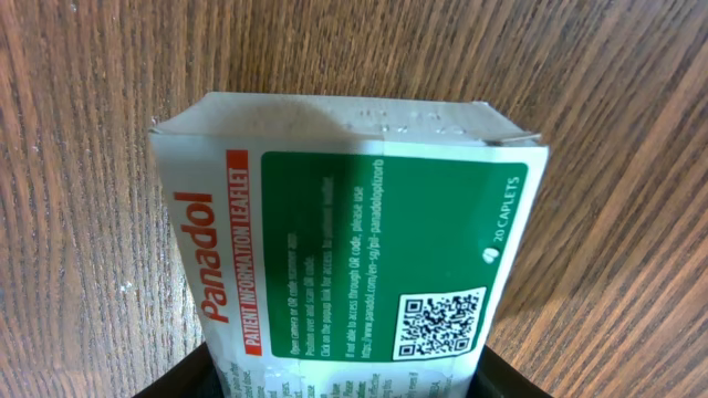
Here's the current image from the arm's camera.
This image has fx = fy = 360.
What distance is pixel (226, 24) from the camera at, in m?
About 0.064 m.
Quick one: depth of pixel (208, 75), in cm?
About 6.9 cm.
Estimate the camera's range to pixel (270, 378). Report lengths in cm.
About 6.6 cm.
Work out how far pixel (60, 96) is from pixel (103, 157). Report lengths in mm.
About 14 mm.
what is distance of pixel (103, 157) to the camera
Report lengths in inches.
About 3.1 in.
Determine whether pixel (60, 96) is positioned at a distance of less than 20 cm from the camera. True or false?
True.
